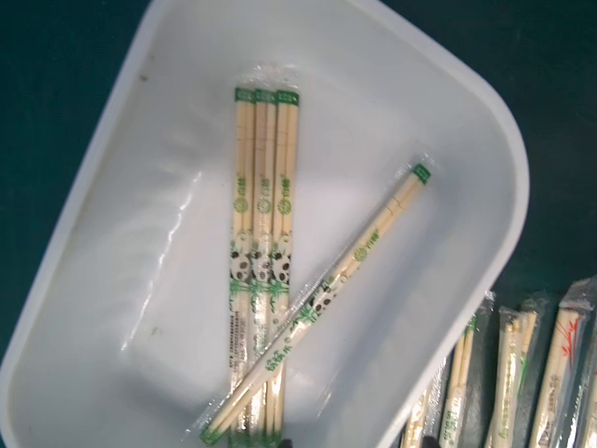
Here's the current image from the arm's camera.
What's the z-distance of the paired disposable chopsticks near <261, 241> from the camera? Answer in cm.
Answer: roughly 20.1 centimetres
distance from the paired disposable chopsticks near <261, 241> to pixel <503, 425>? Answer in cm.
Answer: roughly 18.8 centimetres
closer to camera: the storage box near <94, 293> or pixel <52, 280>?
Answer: pixel <52, 280>
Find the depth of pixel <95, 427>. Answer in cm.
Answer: roughly 19.6 centimetres
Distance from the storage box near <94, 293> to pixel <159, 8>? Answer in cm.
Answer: roughly 14.1 centimetres
